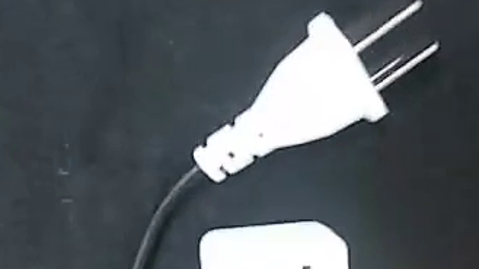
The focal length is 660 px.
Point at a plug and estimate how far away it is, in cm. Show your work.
Location: (321, 90)
Endpoints: (283, 60), (352, 122)
Size in the image = √((352 - 283)² + (122 - 60)²) = 93 px
True size ≈ 1.9 cm
Depth = focal length · true size / size in the image = 660 · 1.9 / 93 = 13.5 cm
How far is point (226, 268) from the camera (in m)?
0.127
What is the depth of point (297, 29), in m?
0.140
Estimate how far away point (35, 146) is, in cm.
14.5
